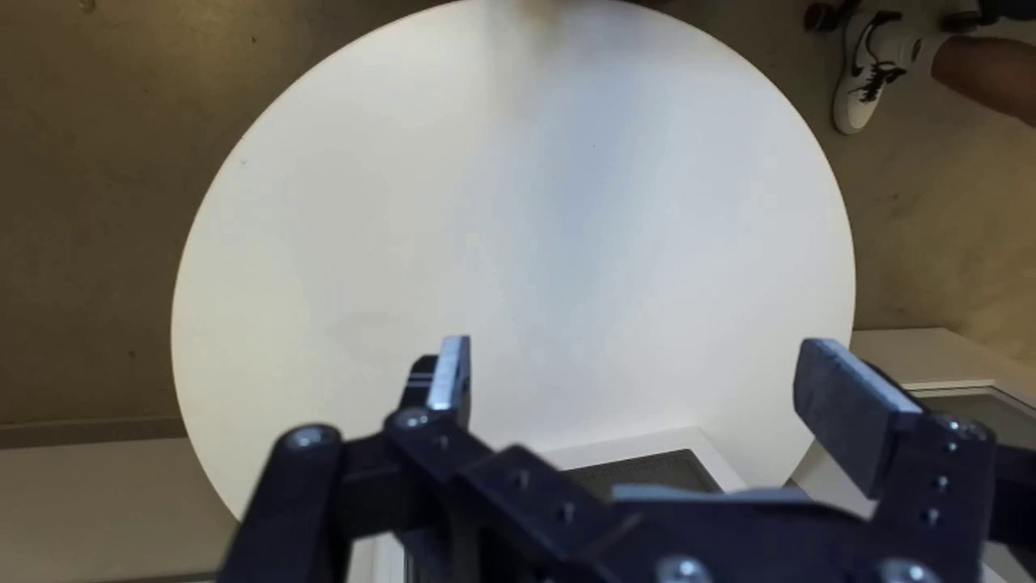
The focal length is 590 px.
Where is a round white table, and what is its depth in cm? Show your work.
Pixel: (519, 242)
Opposite edges: (178, 269), (849, 229)
Span in pixels = √((849 − 178)² + (269 − 229)²) = 672 px
True span ≈ 84.1 cm
Distance from the camera = focal length × true span / span in pixels = 590 × 84.1 / 672 = 73.8 cm
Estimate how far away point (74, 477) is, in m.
1.393
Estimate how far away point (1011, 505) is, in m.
0.114
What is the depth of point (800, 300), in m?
0.818
